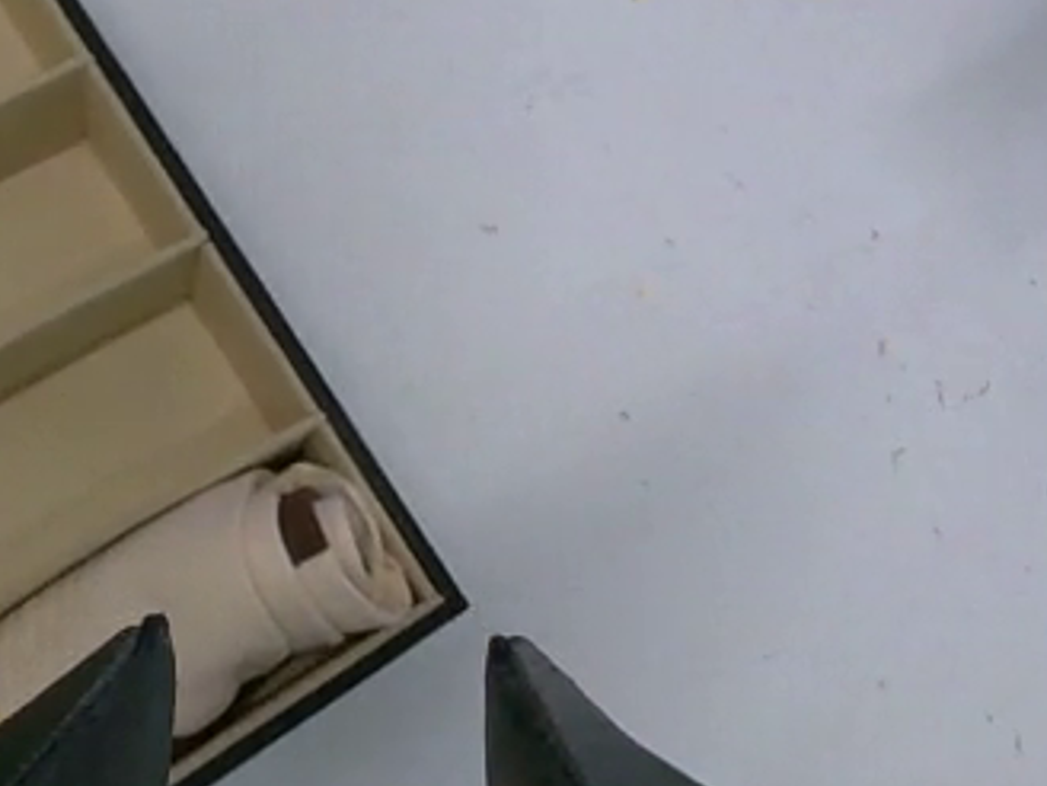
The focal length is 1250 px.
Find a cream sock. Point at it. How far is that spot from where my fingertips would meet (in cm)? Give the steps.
Where the fingertips would meet: pixel (325, 658), depth ≈ 14.9 cm
Cream sock: pixel (247, 599), depth ≈ 30.8 cm
Forward = object depth - fingertip depth = 30.8 - 14.9 = 15.9 cm
Right of the fingertips ≈ -2.5 cm
Down from the fingertips ≈ 0.4 cm
Distance = sqrt(forward^2 + right^2 + down^2) = sqrt(15.9^2 + (-2.5)^2 + 0.4^2) = 16.1 cm
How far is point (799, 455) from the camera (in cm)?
42.6
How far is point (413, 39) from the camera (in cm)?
41.6
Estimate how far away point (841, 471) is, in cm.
42.9
